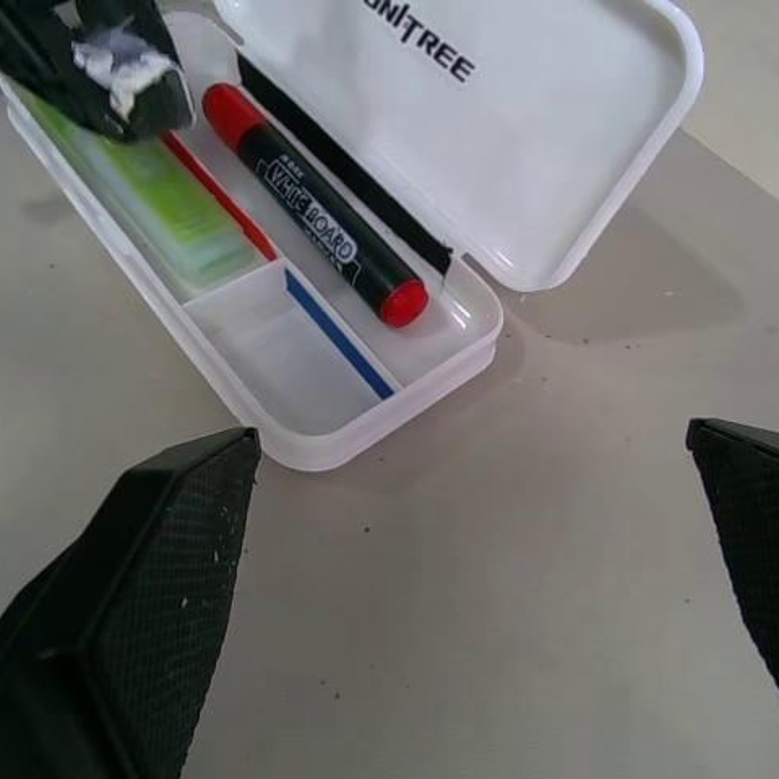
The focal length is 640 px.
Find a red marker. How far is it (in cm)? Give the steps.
Location: (354, 247)
Edge pixels: (296, 219), (330, 187)
Span in pixels = sqrt((330 - 296)**2 + (219 - 187)**2) = 47 px
Actual span ~ 1.6 cm
Depth = focal length * actual span / span in pixels = 640 * 1.6 / 47 = 21.8 cm
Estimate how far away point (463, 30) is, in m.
0.199
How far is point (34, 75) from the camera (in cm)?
15.2
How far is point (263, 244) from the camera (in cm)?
20.8
